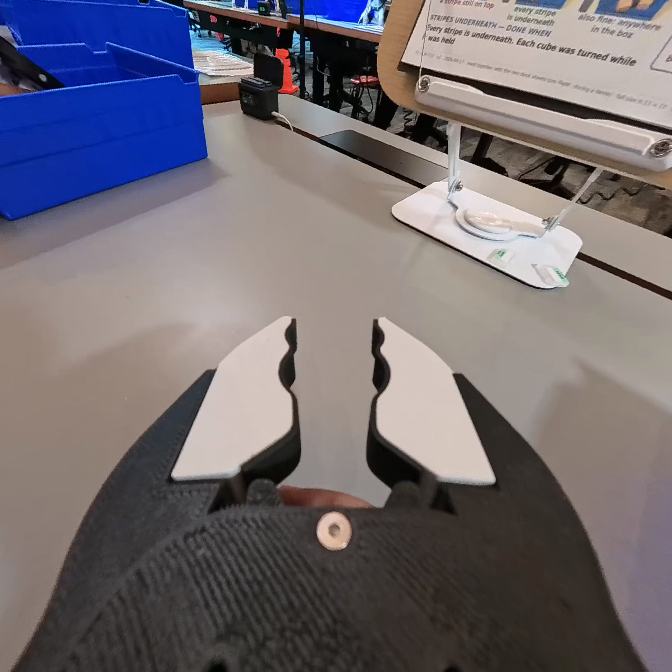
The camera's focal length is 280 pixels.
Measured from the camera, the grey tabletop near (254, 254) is 309mm away.
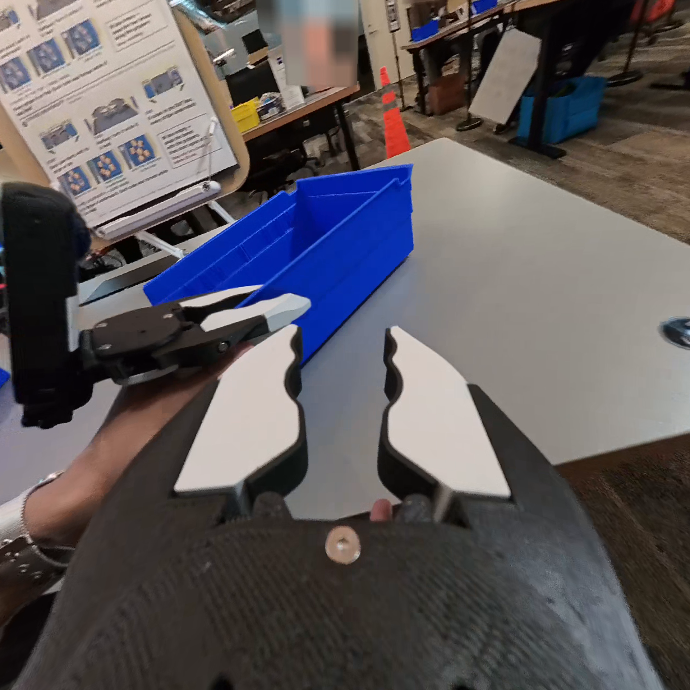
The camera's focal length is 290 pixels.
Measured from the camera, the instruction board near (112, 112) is 424mm away.
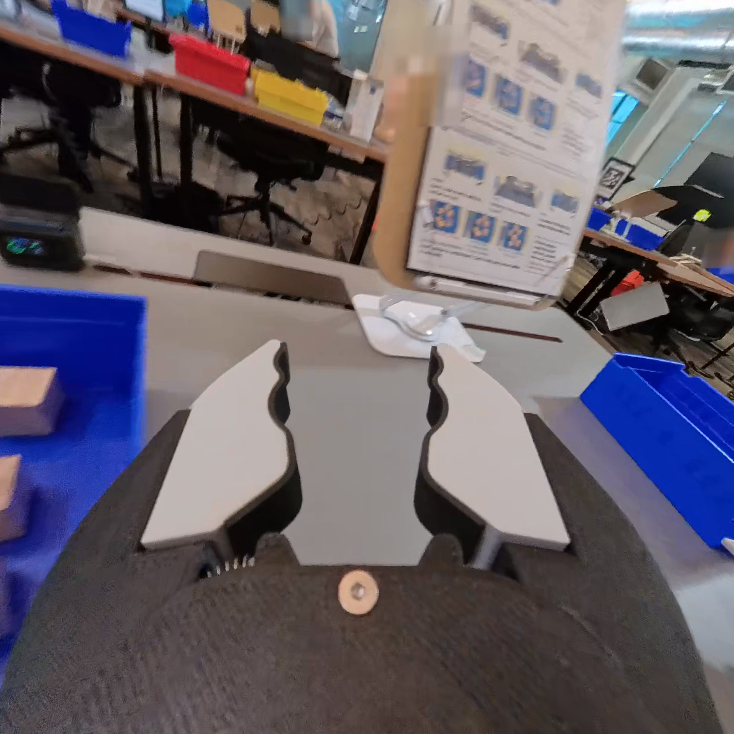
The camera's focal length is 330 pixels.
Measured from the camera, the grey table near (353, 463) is 352mm away.
